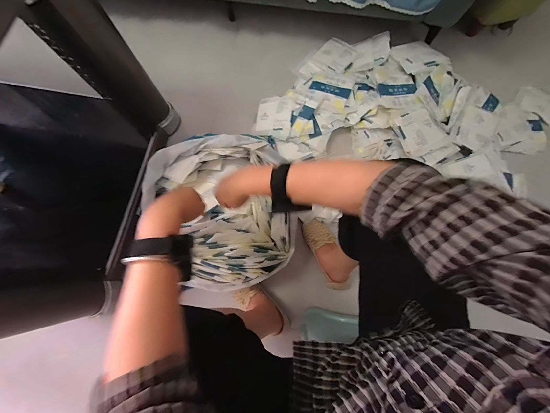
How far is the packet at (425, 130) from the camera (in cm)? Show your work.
Endpoints: (410, 111), (430, 151)
True span ~ 16.0 cm
Span in pixels = sqrt((430 - 410)**2 + (151 - 111)**2) = 45 px
Focal length ~ 230 px
Depth = focal length * true span / span in pixels = 230 * 16.0 / 45 = 81.8 cm
